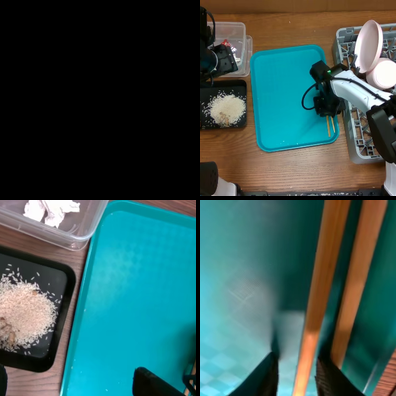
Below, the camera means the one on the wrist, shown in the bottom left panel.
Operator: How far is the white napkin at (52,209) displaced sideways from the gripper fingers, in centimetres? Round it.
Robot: Looks like 3cm left.
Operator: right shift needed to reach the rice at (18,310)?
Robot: nope
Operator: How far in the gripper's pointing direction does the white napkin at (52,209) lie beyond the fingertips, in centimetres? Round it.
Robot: 26cm in the pointing direction.
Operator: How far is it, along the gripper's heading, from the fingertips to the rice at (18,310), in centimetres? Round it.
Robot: 23cm ahead.
